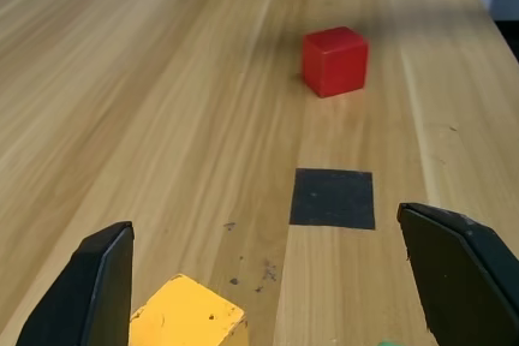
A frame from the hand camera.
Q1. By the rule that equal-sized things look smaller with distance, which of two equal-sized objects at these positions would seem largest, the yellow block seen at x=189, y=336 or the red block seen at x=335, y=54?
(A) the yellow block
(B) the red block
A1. (A) the yellow block

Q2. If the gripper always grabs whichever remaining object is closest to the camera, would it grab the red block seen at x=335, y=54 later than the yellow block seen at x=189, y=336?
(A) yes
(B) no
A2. (A) yes

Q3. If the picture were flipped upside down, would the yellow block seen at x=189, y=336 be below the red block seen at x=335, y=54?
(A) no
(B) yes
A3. (A) no

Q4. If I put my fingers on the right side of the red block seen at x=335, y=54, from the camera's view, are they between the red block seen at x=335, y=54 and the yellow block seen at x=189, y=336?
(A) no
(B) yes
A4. (A) no

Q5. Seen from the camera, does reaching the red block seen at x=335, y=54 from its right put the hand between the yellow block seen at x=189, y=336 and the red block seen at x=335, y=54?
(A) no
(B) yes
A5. (A) no

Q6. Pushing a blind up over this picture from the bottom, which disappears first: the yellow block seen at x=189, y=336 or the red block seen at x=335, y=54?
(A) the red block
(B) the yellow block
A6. (B) the yellow block

